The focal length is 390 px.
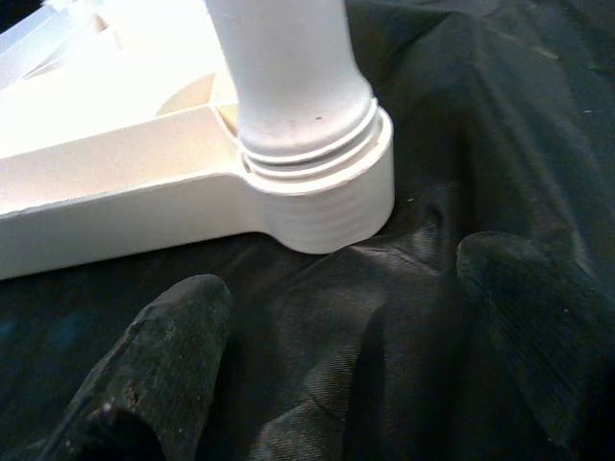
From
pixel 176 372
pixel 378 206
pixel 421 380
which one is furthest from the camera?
pixel 378 206

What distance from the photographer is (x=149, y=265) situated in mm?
148

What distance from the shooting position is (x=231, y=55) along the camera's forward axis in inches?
3.82

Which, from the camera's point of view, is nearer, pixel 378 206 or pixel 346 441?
pixel 346 441

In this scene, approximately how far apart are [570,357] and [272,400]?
64 mm

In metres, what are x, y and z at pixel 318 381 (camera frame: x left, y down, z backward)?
(-0.002, 0.038, -0.094)

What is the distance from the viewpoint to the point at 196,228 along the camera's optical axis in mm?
148

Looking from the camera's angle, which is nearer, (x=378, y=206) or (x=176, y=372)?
(x=176, y=372)

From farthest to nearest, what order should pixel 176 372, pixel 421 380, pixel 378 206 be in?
pixel 378 206
pixel 421 380
pixel 176 372

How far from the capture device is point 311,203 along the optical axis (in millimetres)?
115

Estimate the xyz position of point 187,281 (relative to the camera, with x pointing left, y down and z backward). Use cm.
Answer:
(2.8, 1.3, -8.9)

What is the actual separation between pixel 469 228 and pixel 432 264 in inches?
0.64

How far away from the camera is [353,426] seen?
88 millimetres

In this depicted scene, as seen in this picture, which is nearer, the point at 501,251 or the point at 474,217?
the point at 501,251

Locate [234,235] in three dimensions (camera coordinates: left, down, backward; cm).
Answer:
(2.8, 0.4, -14.8)

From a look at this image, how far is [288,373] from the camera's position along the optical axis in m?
0.097

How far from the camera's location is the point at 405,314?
0.105 metres

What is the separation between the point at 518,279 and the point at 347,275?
5.6cm

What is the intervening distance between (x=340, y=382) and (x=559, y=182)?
3.68 inches

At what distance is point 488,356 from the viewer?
91 mm

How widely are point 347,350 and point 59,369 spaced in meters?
0.098

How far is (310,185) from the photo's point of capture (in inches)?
4.38

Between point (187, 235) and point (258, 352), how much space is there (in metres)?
0.066
